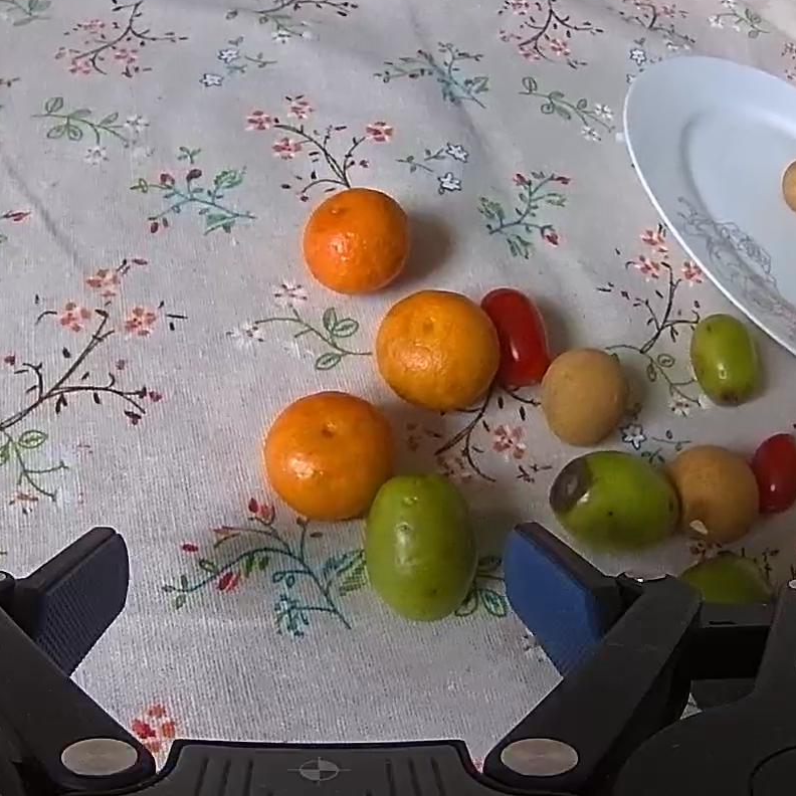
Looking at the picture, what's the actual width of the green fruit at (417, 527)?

2.7 centimeters

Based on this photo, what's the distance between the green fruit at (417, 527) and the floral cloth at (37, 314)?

13.2 centimeters

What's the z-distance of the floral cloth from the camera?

22.0 centimeters

